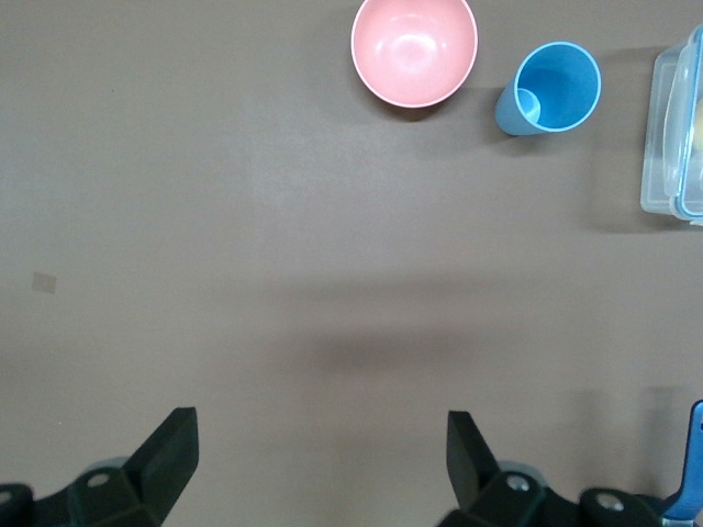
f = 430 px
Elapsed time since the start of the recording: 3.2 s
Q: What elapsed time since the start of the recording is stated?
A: 3.2 s
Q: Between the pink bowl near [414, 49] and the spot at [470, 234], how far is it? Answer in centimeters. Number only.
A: 22.8
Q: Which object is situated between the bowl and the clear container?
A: The blue cup
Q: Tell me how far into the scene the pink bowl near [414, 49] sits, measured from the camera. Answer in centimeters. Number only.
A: 48.9
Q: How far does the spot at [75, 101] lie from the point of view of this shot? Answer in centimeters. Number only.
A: 51.6
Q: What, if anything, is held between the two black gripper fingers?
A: Nothing
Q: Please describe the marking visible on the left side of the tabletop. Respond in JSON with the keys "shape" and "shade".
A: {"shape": "small square", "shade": "slightly darker than the surface"}
